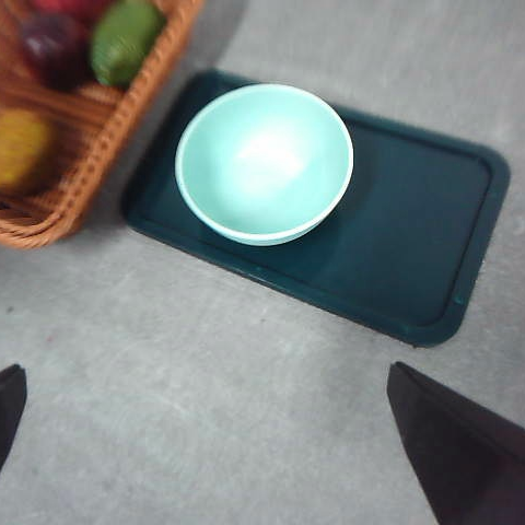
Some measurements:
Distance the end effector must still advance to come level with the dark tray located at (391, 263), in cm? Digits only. 22.3
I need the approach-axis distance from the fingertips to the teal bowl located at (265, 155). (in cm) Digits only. 28.3
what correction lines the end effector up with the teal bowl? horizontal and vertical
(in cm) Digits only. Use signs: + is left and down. -4.5, -1.0
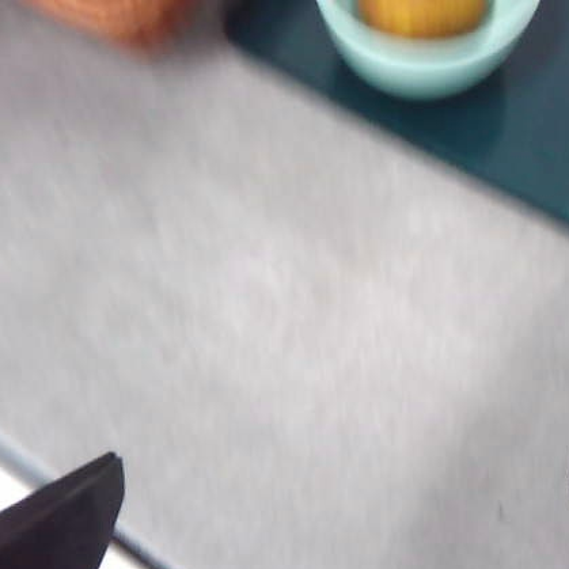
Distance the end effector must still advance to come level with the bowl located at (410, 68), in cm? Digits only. 23.9
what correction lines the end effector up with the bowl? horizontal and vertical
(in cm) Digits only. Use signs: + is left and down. -3.2, -8.1
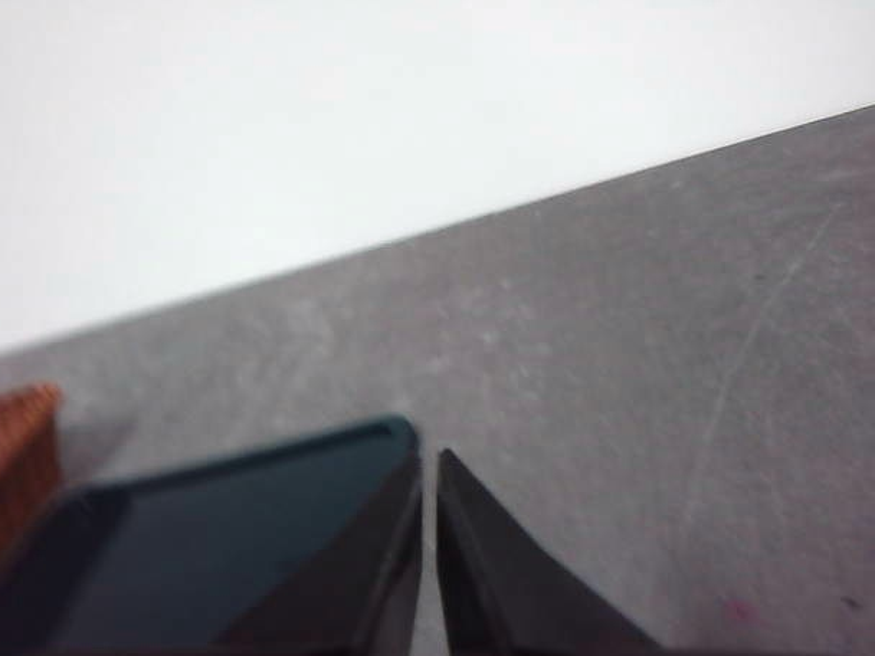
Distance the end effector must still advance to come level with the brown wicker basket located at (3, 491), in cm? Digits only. 25.2
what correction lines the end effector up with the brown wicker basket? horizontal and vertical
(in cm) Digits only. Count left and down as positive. 27.6, 18.8
